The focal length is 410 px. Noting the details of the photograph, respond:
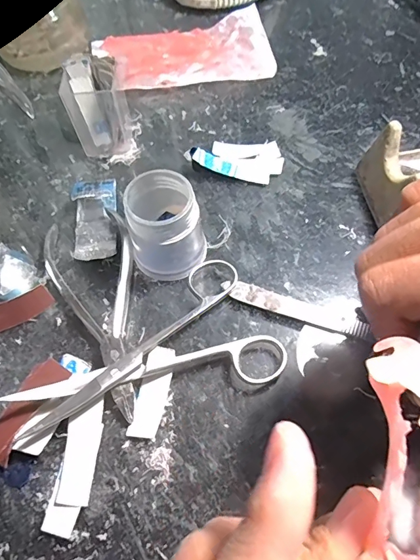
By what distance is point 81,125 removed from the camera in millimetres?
286

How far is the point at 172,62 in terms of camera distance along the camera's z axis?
34.2 centimetres

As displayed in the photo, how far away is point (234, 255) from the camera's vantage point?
257 mm

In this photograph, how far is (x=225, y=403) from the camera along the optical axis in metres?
0.21

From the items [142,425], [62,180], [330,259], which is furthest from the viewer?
[62,180]

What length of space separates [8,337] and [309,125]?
249 millimetres

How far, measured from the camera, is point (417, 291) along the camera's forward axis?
120 mm

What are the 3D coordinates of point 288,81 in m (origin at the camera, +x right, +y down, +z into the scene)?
(0.063, -0.158, 0.333)

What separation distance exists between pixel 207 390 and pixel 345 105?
240mm

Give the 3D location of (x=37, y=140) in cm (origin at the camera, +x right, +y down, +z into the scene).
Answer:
(-12.7, -10.3, 30.8)

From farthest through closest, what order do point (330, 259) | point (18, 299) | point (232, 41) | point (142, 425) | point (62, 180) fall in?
1. point (232, 41)
2. point (62, 180)
3. point (330, 259)
4. point (18, 299)
5. point (142, 425)

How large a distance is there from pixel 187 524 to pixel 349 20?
40.8 cm

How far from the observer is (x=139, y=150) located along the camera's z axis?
29.8cm

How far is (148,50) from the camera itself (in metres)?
0.35

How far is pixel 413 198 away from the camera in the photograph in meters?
0.16

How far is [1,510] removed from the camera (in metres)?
0.19

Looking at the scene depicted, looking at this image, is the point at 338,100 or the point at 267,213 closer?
the point at 267,213

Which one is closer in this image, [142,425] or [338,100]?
[142,425]

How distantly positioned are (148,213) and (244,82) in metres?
0.16

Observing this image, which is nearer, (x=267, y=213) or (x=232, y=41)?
(x=267, y=213)

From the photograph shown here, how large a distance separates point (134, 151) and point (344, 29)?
0.729 feet

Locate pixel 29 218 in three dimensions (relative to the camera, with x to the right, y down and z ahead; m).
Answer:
(-0.118, -0.040, 0.273)
